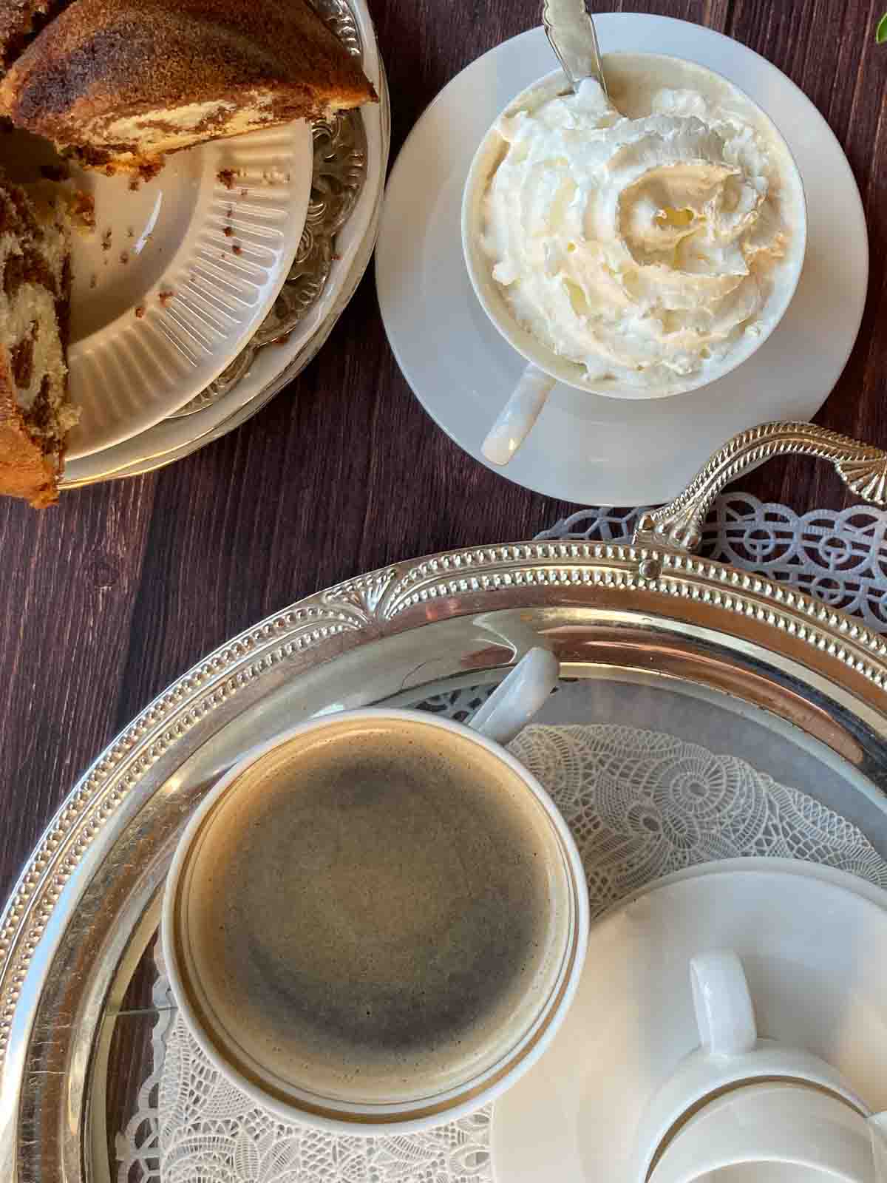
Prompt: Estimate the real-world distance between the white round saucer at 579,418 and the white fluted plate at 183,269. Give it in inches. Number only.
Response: 5.1

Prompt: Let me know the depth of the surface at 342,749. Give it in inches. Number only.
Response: 17.5

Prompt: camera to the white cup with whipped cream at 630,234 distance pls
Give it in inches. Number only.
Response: 18.3

